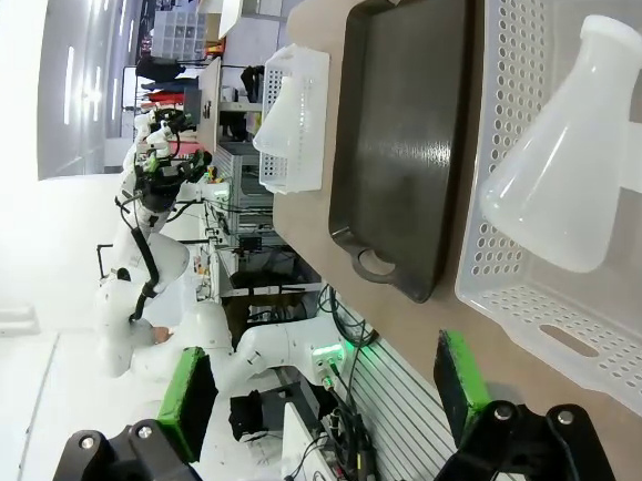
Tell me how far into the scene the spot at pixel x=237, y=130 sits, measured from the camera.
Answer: That's 4.138 metres.
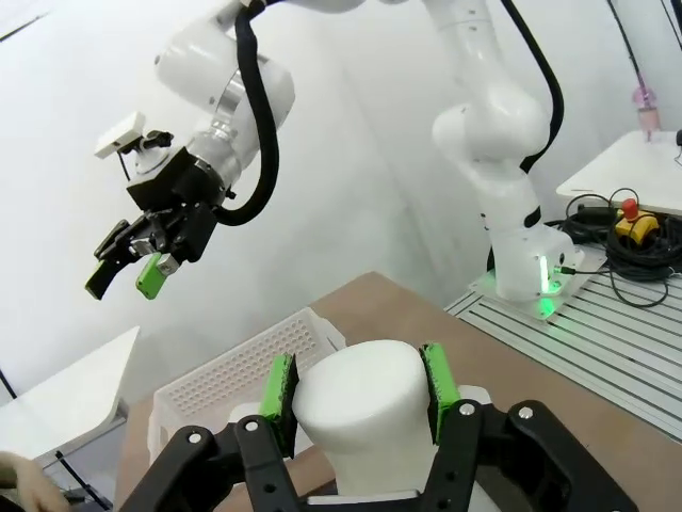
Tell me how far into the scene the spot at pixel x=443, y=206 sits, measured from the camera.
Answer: That's 1.506 metres.
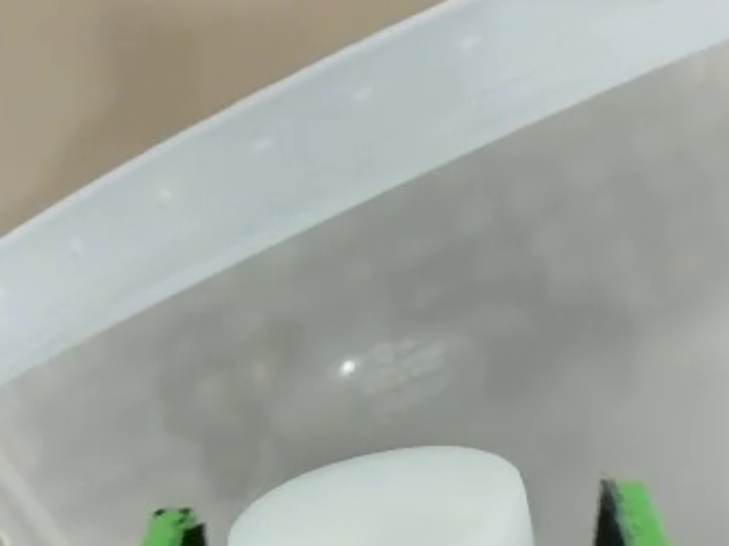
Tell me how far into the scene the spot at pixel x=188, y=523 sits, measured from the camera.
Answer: That's 0.129 metres.
